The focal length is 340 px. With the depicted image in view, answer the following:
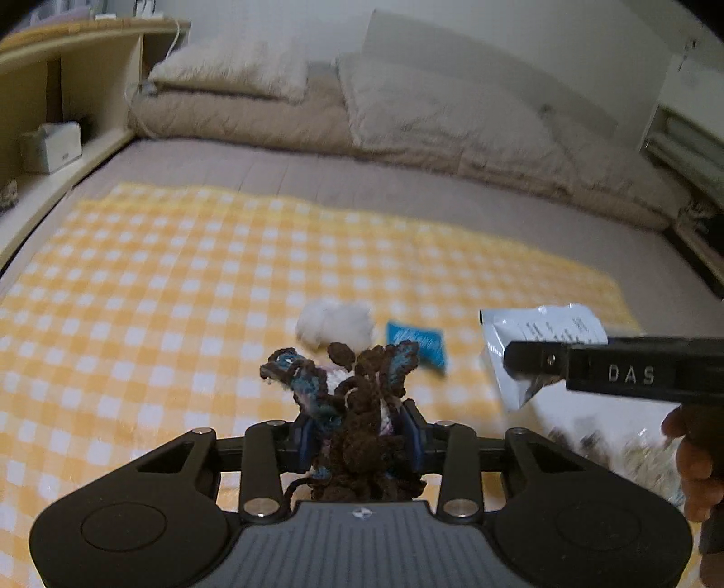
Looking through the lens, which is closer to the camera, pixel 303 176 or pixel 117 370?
pixel 117 370

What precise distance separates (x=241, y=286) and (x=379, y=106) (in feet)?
1.987

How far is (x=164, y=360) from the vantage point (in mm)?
262

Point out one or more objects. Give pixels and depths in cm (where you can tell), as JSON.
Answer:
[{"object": "beige quilt", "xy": [407, 113], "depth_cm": 68.7}, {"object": "small blue sachet", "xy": [424, 343]}, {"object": "white fluffy ball", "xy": [335, 324], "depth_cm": 30.1}, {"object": "yellow checked cloth", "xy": [181, 281], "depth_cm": 33.0}]

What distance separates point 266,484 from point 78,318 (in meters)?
0.322

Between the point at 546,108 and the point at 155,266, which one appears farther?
the point at 546,108

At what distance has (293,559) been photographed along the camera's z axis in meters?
0.047

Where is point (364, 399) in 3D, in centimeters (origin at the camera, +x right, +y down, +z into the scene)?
(0.1, 2.8, 13.3)

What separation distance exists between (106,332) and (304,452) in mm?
275

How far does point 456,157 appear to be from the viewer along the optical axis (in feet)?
2.446

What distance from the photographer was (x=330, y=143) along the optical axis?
0.665 metres

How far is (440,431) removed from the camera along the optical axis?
0.104m

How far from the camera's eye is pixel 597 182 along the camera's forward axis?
850mm

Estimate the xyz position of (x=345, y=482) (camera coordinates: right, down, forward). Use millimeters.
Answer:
(-6, 56, 116)

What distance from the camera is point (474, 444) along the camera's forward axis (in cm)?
8.8

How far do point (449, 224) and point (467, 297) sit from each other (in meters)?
0.198

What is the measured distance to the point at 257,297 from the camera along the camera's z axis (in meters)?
0.349

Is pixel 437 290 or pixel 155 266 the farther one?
pixel 437 290
